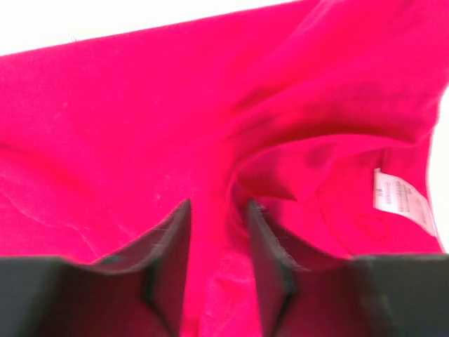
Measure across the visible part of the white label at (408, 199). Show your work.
Real span ≈ 1.8 cm
Endpoints: (400, 216), (415, 188)
Apparent span = √((415 - 400)² + (216 - 188)²) = 32 px
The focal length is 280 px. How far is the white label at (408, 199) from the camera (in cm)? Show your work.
Depth = focal length · real span / apparent span = 280 · 1.8 / 32 = 15.8 cm
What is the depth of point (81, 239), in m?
0.19
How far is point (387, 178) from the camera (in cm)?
15.5
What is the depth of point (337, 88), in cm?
13.1
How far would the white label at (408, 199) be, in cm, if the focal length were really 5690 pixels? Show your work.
Depth = focal length · real span / apparent span = 5690 · 1.8 / 32 = 320.1 cm
